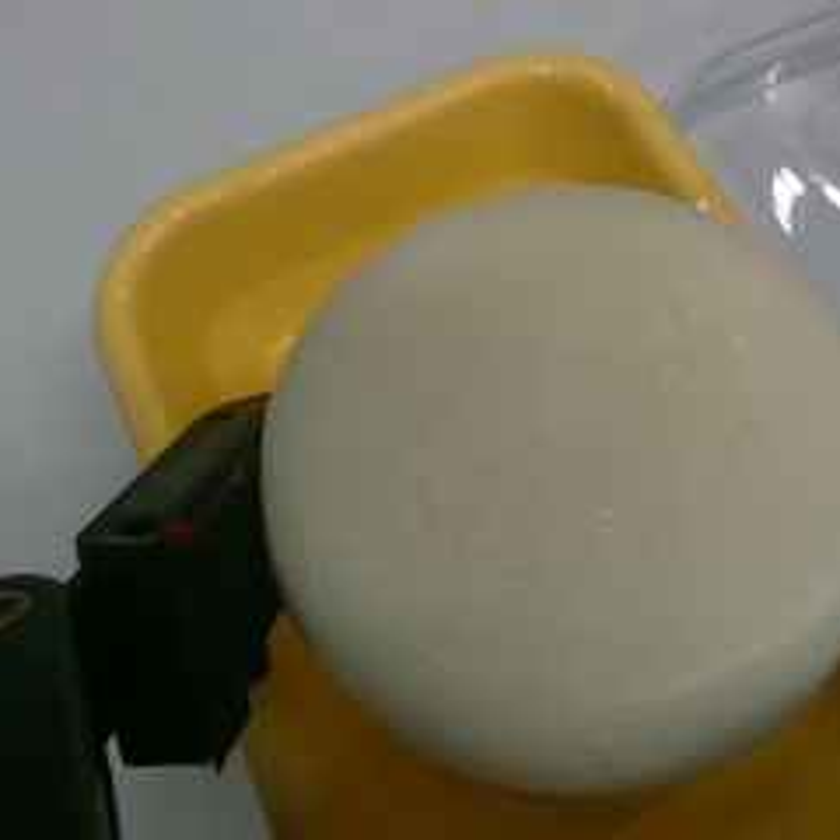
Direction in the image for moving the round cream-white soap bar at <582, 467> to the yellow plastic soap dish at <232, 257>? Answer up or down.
up

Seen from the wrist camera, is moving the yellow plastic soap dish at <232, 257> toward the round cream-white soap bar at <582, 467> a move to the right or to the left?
right

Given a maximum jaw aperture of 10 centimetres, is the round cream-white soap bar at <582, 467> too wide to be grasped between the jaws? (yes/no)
No

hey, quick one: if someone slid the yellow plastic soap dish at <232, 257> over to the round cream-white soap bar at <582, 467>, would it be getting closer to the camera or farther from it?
closer

